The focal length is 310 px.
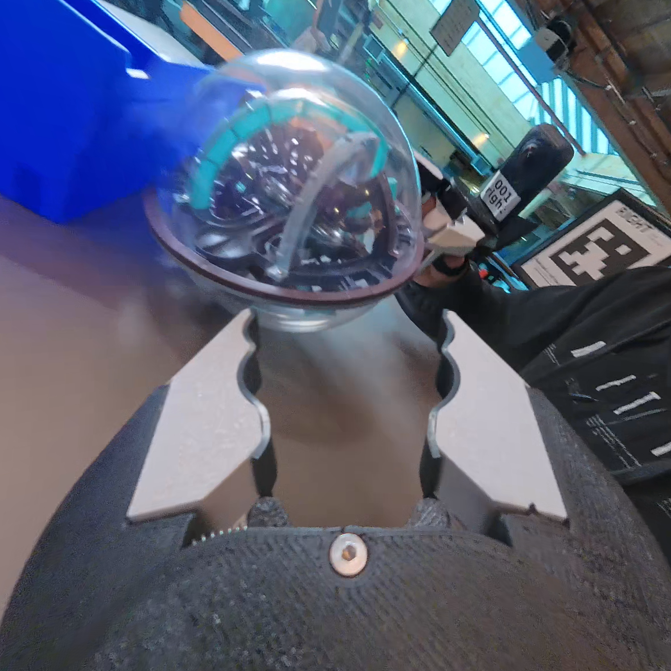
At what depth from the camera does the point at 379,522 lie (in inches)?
7.33

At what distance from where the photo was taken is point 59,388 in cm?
13.4

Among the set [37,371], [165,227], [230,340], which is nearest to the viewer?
[230,340]

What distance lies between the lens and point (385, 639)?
0.041 metres

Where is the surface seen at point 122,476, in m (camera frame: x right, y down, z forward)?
(-0.044, 0.029, 0.067)

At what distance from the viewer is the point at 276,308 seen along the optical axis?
0.158m

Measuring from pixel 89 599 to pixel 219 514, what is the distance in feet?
0.069

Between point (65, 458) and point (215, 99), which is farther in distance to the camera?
point (215, 99)

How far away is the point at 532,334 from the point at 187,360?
45.7 cm

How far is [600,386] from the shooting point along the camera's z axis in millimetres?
321

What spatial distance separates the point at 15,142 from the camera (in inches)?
6.29

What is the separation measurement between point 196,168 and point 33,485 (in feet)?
0.492

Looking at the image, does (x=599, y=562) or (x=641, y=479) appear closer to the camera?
(x=599, y=562)

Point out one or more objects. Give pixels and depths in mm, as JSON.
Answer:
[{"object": "maze ball", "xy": [284, 191], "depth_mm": 164}, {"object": "dark sleeve", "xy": [584, 349], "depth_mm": 365}]

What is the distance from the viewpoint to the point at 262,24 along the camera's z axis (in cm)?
351.5

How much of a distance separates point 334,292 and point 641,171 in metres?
6.707

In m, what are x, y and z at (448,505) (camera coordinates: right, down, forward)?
(0.026, 0.038, 0.069)

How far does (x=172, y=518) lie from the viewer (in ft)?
0.197
